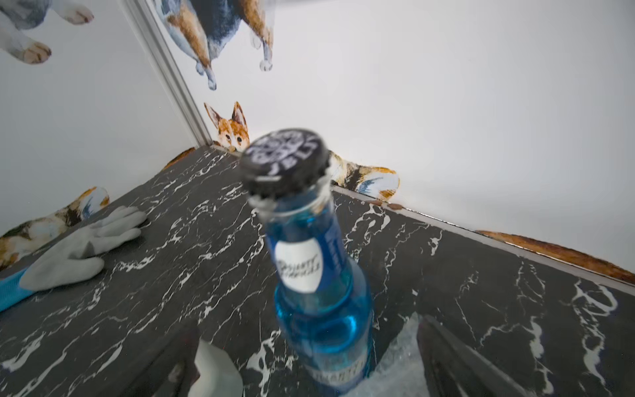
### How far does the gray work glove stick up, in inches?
About 0.9 in

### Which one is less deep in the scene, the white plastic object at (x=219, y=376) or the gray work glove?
The white plastic object

